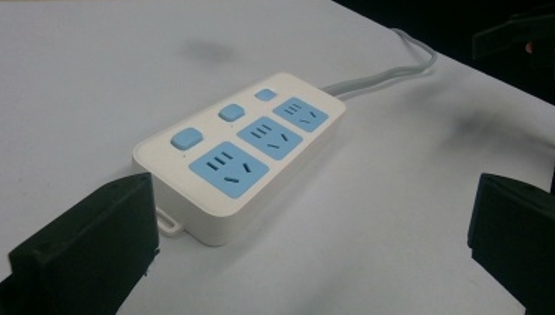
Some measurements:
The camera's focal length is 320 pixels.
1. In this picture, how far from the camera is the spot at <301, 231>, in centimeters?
around 19.9 centimeters
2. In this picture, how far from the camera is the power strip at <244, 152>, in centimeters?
around 19.7 centimeters
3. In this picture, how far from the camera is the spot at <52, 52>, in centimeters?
around 28.3 centimeters
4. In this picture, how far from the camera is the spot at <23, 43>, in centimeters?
around 28.3 centimeters
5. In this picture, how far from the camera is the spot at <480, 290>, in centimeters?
around 19.4 centimeters
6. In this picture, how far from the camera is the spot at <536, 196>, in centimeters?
around 7.0 centimeters
